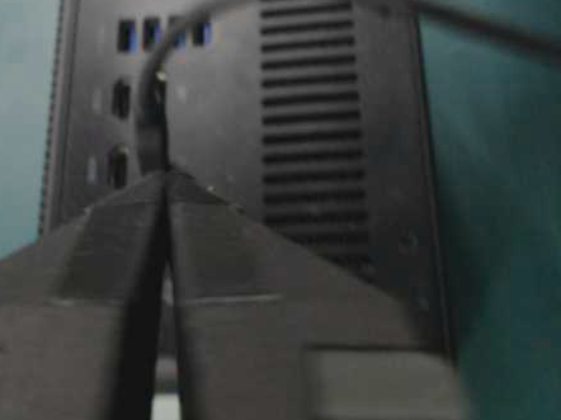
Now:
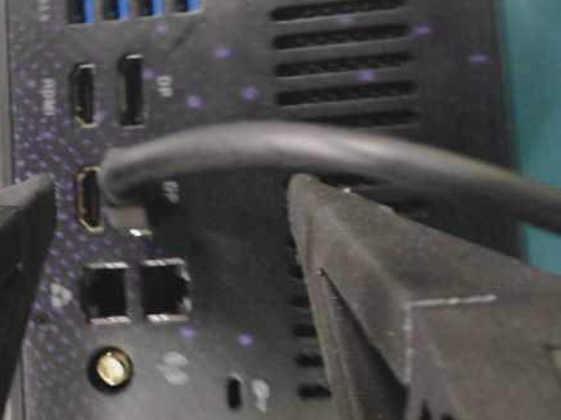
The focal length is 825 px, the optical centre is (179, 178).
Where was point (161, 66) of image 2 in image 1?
[181, 81]
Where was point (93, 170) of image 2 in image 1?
[123, 152]
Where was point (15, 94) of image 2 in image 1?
[73, 99]
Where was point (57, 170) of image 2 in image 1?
[96, 151]
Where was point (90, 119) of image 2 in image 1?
[124, 119]
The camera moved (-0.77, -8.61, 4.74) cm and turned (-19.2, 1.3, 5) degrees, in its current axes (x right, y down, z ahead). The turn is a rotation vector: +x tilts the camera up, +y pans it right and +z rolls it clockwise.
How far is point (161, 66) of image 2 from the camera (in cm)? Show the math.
Same point in image 1: (181, 81)
Lens distortion: small
With the camera's turn undone = (181, 81) rotated by (19.2, -1.3, -5) degrees = (139, -221)
Shift in y = -221 - 66 = -287 px
Pixels from centre = -221 - 178 = -399 px
Depth = (focal length * move down - pixels from centre * move ahead) / shift = (825 * (-8.61) - (-399) * 4.74) / (-287) = (-7103.25 - (-1891.26)) / (-287) = -5211.99 / (-287) = 18.2 cm
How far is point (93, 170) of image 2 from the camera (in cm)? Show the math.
Same point in image 1: (123, 152)
Lens distortion: small
With the camera's turn undone = (123, 152) rotated by (19.2, -1.3, -5) degrees = (85, -132)
Shift in y = -132 - 170 = -302 px
Pixels from centre = -132 - 178 = -310 px
Depth = (focal length * move down - pixels from centre * move ahead) / shift = (825 * (-8.61) - (-310) * 4.74) / (-302) = (-7103.25 - (-1469.4)) / (-302) = -5633.85 / (-302) = 18.7 cm
